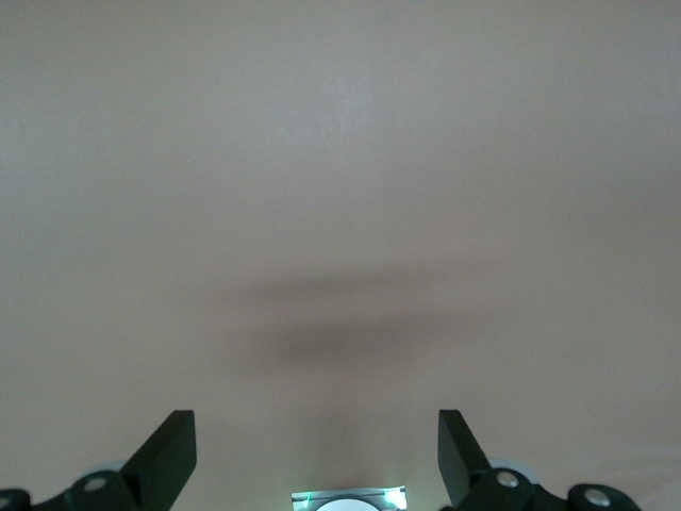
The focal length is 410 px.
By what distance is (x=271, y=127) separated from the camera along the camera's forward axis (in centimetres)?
57.4

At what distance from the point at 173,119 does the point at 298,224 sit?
0.738 feet

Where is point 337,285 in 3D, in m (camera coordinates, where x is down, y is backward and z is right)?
(0.038, -0.620, -0.009)

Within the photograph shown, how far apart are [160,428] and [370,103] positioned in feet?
1.697

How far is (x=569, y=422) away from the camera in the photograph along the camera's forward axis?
0.665m

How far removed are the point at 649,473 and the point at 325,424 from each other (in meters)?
0.548

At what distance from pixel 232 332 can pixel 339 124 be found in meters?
0.350

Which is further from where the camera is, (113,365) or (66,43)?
(113,365)

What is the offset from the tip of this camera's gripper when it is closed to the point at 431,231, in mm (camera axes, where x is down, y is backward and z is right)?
(-104, -438, 138)

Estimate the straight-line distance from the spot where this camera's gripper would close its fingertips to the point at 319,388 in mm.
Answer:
510

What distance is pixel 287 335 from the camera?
2.088ft

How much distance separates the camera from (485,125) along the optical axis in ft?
1.876

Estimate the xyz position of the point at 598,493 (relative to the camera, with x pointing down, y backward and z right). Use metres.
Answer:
(0.054, -0.095, 0.059)

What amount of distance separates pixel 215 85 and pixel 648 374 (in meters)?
0.786

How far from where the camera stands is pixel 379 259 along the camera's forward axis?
611 millimetres

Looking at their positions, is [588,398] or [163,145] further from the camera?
[588,398]

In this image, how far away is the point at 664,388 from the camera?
0.652m

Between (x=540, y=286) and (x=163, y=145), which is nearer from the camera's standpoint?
(x=163, y=145)

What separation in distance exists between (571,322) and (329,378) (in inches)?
15.16

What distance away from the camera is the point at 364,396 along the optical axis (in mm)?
657

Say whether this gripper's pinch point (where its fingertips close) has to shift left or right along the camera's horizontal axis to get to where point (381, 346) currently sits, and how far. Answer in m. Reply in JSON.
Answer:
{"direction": "right", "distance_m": 0.069}

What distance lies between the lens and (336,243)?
1.990 ft

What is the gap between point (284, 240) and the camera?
60.6cm

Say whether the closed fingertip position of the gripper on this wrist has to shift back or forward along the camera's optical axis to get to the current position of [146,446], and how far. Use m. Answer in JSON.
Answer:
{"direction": "back", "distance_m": 0.042}

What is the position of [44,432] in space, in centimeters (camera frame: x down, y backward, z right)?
(28.3, -67.1, -49.2)
